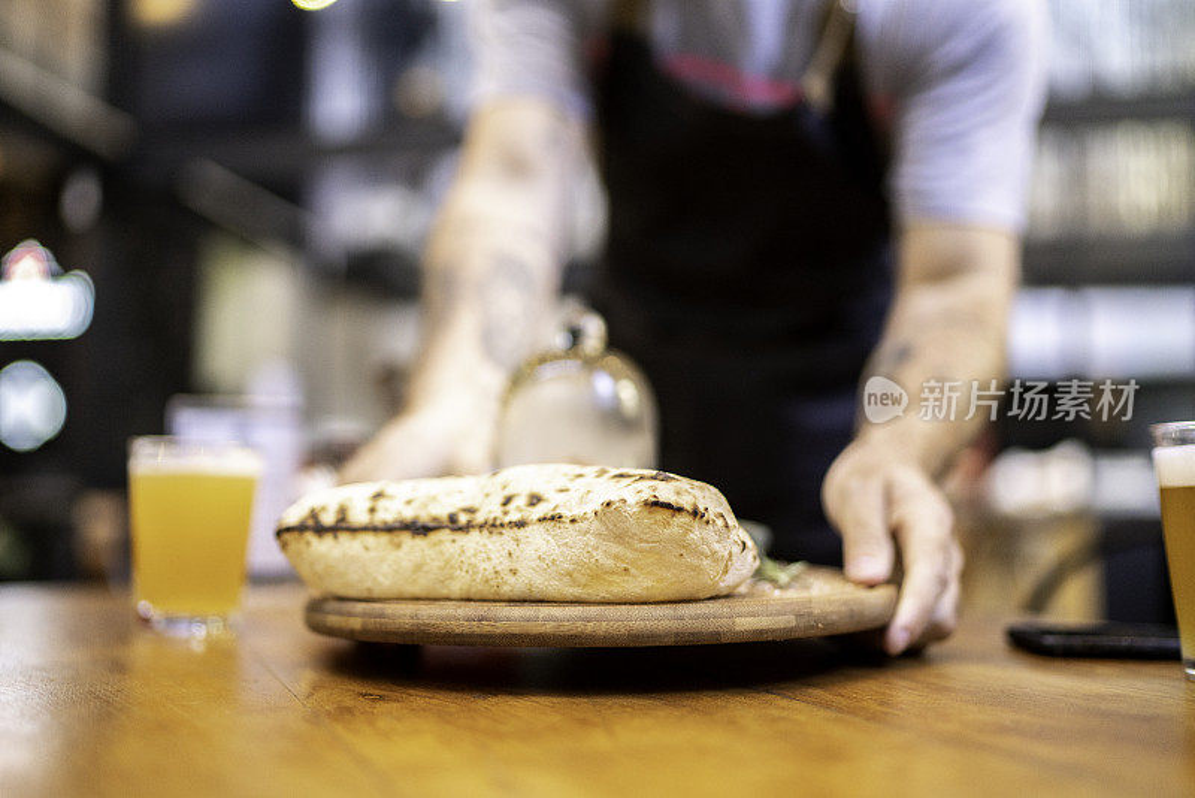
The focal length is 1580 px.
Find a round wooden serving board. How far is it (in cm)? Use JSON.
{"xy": [616, 620], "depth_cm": 80.1}
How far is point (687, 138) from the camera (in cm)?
155.8
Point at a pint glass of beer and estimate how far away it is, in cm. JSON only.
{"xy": [188, 529], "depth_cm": 105.3}
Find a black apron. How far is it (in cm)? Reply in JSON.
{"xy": [746, 284], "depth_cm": 161.1}
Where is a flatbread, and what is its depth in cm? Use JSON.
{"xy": [520, 537], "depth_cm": 82.9}
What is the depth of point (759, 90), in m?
1.509
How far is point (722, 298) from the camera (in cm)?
162.7
